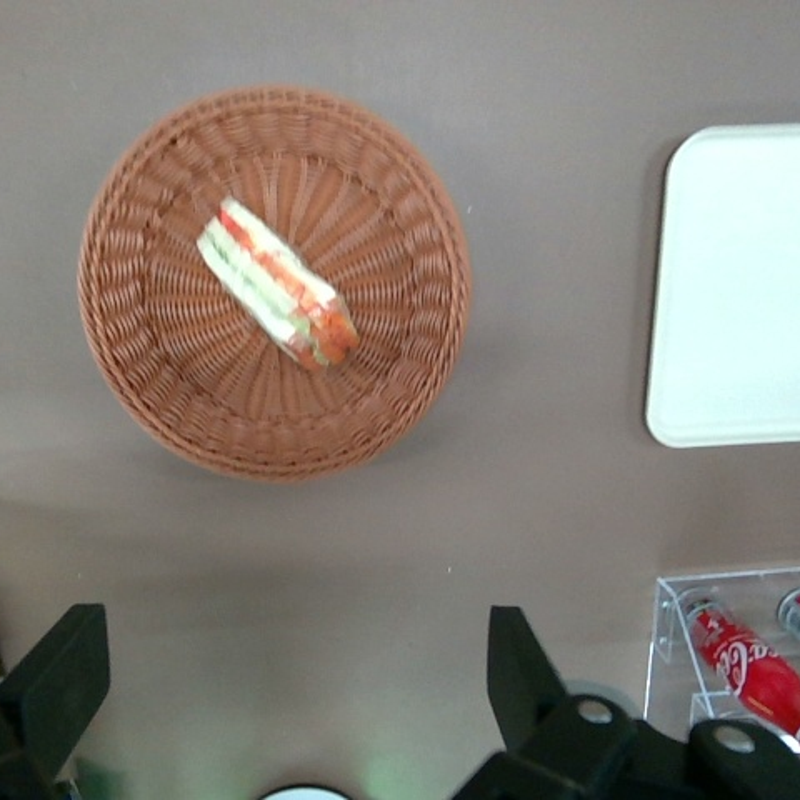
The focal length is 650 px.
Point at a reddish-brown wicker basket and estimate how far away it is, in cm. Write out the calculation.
Pixel: (304, 157)
Edge pixels: (80, 255), (466, 310)
Apparent span = sqrt((466 - 80)**2 + (310 - 255)**2) = 390 px
True span ~ 28.9 cm
Depth = focal length * true span / apparent span = 650 * 28.9 / 390 = 48.2 cm
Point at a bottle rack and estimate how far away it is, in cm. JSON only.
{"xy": [685, 692], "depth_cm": 66.3}
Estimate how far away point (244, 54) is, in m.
0.49
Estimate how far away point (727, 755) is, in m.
0.09
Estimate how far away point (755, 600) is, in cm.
63.6
